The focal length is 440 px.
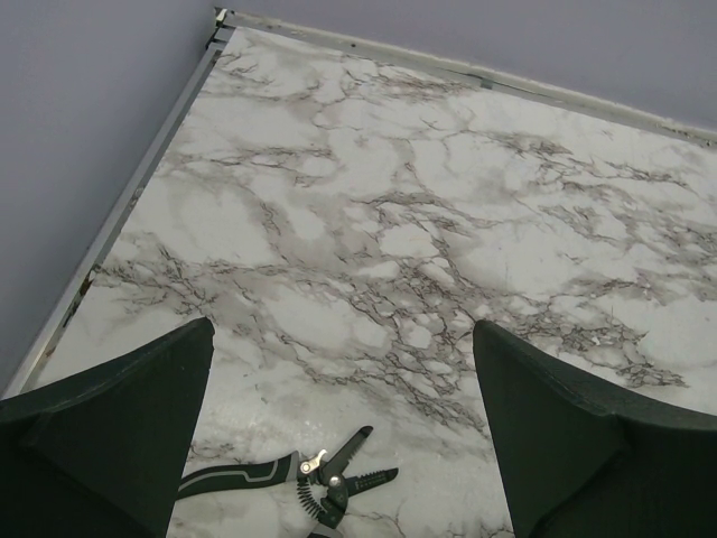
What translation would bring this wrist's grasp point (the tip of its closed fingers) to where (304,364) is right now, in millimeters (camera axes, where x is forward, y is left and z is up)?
(222, 42, -57)

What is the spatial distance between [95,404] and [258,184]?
384mm

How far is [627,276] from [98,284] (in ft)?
1.673

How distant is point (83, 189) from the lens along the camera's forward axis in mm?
404

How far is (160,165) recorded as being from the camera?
44.2 centimetres

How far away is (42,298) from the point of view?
0.383 m

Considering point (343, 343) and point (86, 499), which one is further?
point (343, 343)

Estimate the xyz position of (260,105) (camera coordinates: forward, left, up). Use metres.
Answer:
(0.493, 0.115, 0.190)

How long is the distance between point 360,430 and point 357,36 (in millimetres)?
491

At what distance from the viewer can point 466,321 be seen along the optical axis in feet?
1.333

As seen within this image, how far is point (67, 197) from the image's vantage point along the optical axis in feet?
1.272

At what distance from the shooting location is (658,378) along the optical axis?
1.322ft

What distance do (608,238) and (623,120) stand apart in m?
0.197

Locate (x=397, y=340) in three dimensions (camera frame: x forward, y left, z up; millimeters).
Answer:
(390, -31, -58)

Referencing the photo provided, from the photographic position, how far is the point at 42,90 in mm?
336

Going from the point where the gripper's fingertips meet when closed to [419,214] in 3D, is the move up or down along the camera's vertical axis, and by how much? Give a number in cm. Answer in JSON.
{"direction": "up", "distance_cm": 8.0}

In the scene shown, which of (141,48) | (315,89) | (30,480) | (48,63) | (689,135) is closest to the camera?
(30,480)

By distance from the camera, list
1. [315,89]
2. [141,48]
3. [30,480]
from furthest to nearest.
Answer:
[315,89] > [141,48] > [30,480]

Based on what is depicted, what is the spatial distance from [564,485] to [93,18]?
1.546 feet

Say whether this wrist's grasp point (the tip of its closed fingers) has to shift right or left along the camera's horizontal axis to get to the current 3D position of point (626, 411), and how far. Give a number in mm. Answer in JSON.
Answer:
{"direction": "right", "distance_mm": 50}

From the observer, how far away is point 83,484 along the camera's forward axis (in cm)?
8.0

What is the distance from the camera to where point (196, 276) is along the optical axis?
395 mm

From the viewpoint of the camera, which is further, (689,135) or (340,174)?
(689,135)

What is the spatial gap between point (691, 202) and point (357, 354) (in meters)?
0.435

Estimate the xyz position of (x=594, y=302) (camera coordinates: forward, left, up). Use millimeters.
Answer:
(431, -229, -27)

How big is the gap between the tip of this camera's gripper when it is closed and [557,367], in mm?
71

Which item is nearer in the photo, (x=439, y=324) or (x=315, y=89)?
(x=439, y=324)
